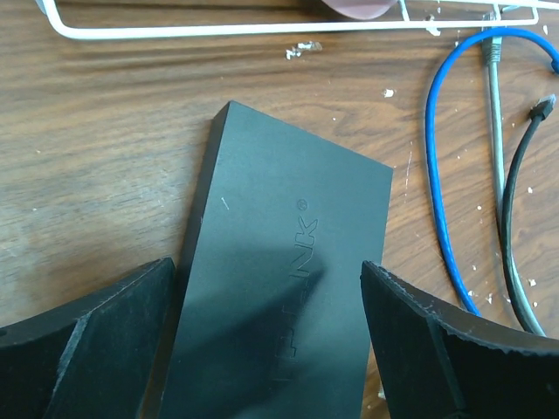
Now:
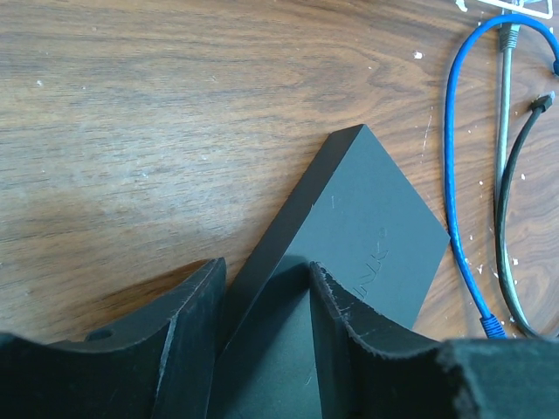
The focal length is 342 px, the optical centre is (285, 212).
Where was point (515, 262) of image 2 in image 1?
[532, 282]
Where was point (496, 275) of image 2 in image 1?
[510, 301]
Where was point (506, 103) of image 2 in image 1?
[497, 120]
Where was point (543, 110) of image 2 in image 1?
[543, 118]
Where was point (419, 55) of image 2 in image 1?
[390, 92]
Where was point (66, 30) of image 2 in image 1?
[12, 160]
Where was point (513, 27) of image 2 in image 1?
[494, 40]
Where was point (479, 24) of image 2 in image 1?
[456, 44]
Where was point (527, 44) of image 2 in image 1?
[518, 50]
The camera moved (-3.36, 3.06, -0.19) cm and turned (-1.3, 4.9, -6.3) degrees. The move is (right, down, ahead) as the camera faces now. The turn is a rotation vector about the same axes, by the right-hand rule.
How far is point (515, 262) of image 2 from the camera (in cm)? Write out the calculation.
In image 1: (532, 282)
Lens distortion: small
Corrected for the turn = (532, 282) rotated by (1.3, -4.9, 6.3) degrees = (481, 294)
Disparity in x = 481 - 515 = -34 px
Pixels from centre = 481 - 285 = 196 px
Depth = (focal length * move right - pixels from centre * move ahead) / disparity = (342 * (-3.36) - 196 * (-0.19)) / (-34) = (-1149.12 - (-37.24)) / (-34) = -1111.88 / (-34) = 32.7 cm
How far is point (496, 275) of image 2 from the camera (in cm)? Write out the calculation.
In image 1: (510, 301)
Lens distortion: small
Corrected for the turn = (510, 301) rotated by (1.3, -4.9, 6.3) degrees = (459, 310)
Disparity in x = 459 - 496 = -37 px
Pixels from centre = 459 - 285 = 174 px
Depth = (focal length * move right - pixels from centre * move ahead) / disparity = (342 * (-3.36) - 174 * (-0.19)) / (-37) = (-1149.12 - (-33.06)) / (-37) = -1116.06 / (-37) = 30.2 cm
